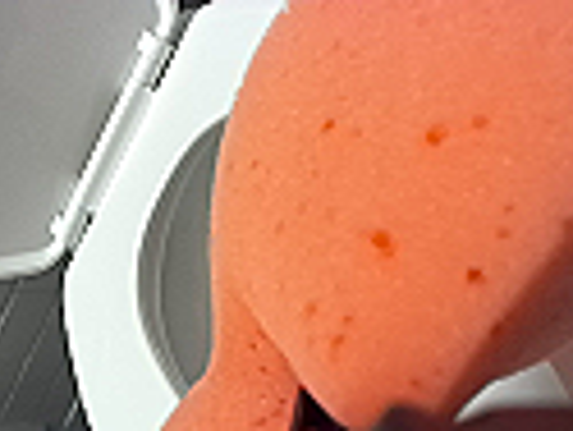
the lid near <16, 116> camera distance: 33.2 centimetres
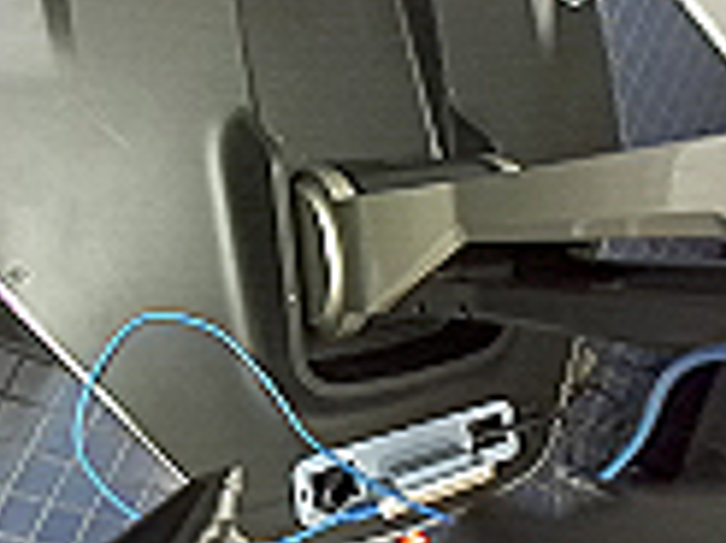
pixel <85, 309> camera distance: 34.2 centimetres
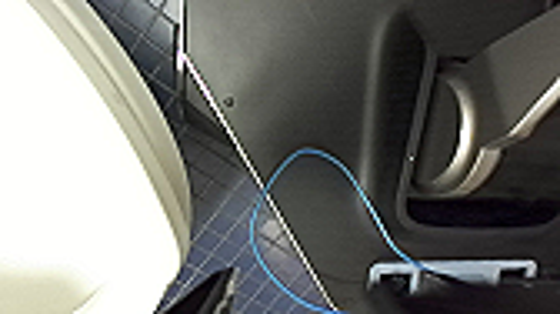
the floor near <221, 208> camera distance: 66.6 centimetres
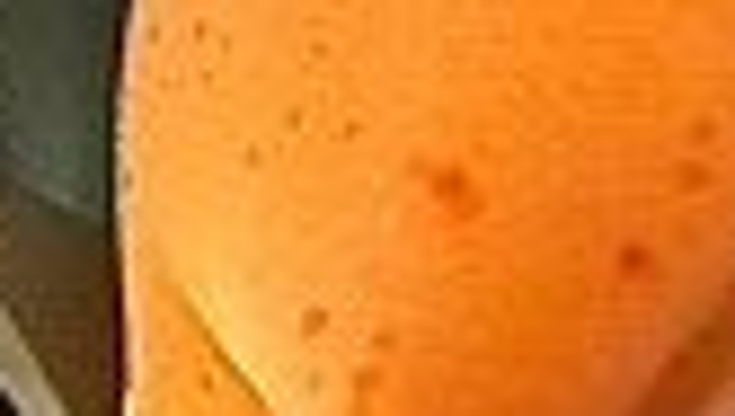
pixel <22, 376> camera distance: 16.7 centimetres
